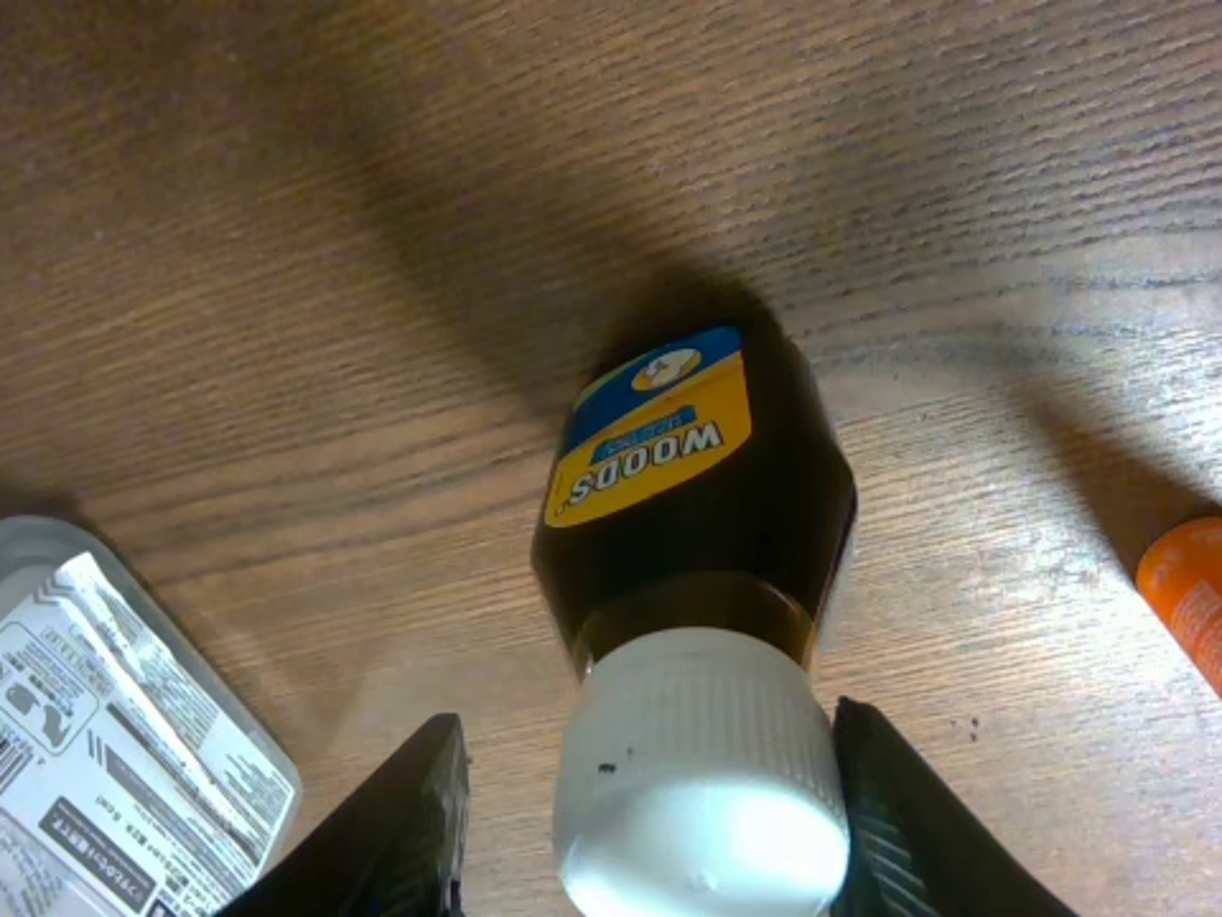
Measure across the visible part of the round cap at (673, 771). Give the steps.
Physical span ≈ 2.7 cm
Edges: (561, 771), (836, 771)
Span in pixels = 836 - 561 = 275 px
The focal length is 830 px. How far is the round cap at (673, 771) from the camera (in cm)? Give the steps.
Distance = focal length · physical span / span in pixels = 830 · 2.7 / 275 = 8.1 cm
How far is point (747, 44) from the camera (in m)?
0.146
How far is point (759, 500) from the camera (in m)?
0.109
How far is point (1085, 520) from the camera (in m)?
0.188
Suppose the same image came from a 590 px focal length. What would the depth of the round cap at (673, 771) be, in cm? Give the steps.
Distance = focal length · physical span / span in pixels = 590 · 2.7 / 275 = 5.8 cm
